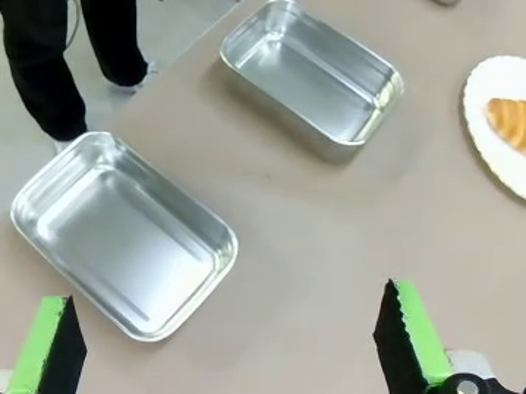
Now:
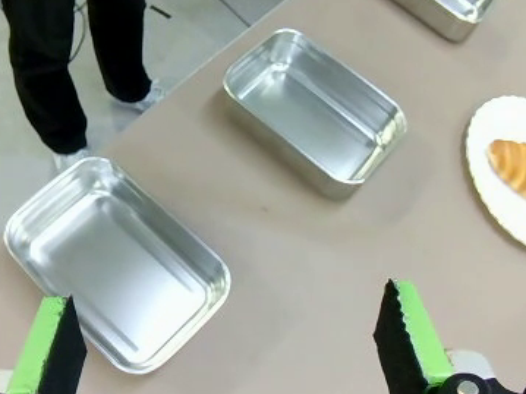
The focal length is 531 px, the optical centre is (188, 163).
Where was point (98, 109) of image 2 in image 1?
[96, 94]
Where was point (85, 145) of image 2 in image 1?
[85, 130]
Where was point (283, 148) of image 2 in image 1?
[282, 114]
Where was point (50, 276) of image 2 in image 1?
[59, 252]
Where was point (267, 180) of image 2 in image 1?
[268, 147]
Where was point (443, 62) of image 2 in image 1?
[436, 25]
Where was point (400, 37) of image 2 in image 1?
[392, 2]
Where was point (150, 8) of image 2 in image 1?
out of view
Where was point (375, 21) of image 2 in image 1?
out of view
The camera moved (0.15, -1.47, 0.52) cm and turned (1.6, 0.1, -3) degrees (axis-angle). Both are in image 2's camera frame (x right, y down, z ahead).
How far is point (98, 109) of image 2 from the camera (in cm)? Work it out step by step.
Same point in image 1: (96, 94)
Lens distortion: small
Corrected for the turn = (96, 94) rotated by (-1.6, -0.1, 3) degrees = (99, 104)
Parallax in y = 104 - 109 = -5 px, too small to triangulate
Depth: about 163.1 cm
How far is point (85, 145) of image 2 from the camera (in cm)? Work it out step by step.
Same point in image 1: (85, 130)
Lens distortion: small
Corrected for the turn = (85, 130) rotated by (-1.6, -0.1, 3) degrees = (86, 139)
Parallax in y = 139 - 145 = -6 px, too small to triangulate
Depth: about 151.8 cm
